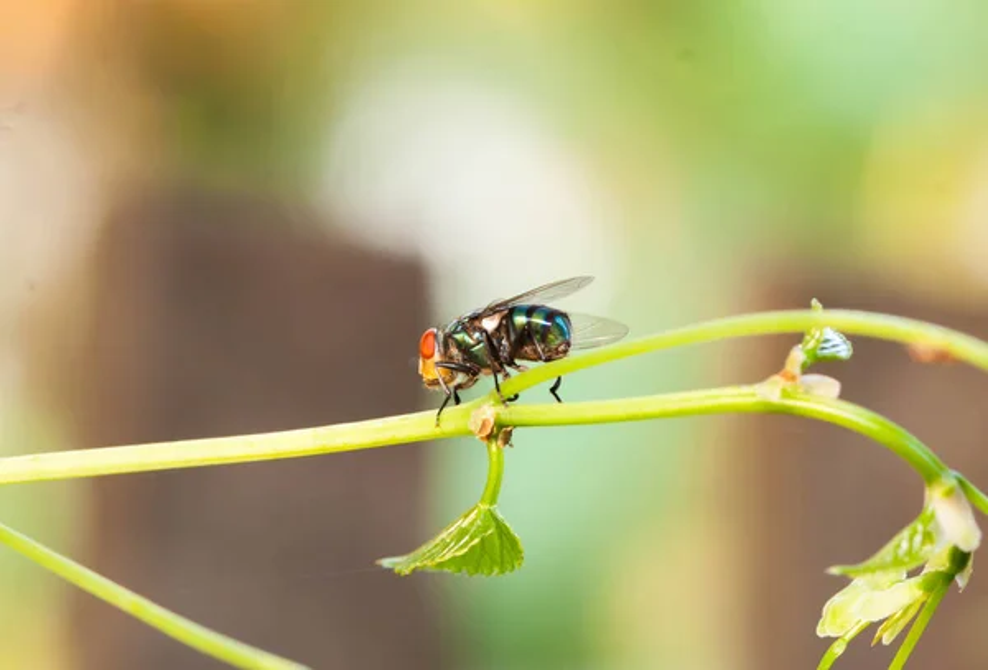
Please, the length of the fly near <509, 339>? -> 0.012 meters.
